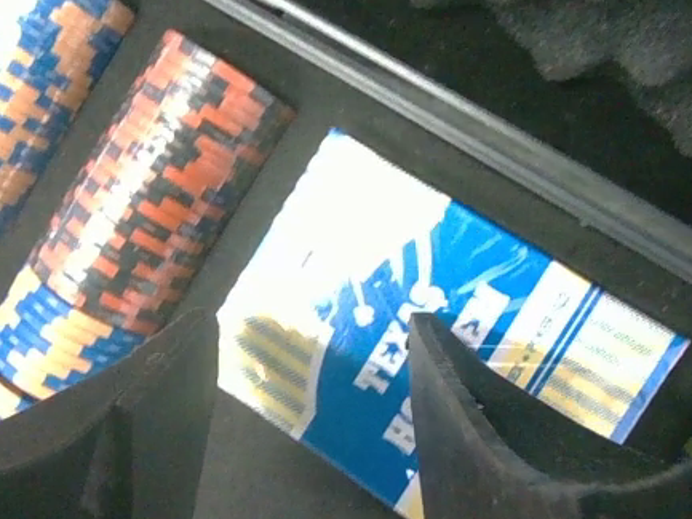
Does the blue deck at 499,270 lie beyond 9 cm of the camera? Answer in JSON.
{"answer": true}
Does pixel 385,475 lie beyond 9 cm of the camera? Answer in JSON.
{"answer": true}
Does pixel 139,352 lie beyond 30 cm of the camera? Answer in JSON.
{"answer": false}
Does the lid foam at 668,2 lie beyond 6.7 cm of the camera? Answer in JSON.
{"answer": true}
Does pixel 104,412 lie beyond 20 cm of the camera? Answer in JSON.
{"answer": false}
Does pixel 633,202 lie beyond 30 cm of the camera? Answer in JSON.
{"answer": false}
